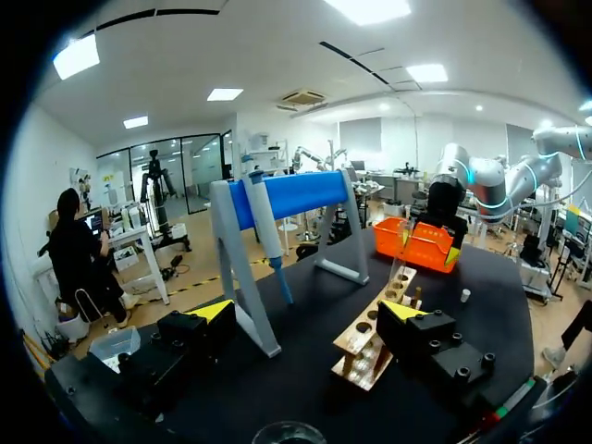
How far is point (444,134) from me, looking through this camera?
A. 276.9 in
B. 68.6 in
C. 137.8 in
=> C
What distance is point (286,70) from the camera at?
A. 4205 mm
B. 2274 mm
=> B
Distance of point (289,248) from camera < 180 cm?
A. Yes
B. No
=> B
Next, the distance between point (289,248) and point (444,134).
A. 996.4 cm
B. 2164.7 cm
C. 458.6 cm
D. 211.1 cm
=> C
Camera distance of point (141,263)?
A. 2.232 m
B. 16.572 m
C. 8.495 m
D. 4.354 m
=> A
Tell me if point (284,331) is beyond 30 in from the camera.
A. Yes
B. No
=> B
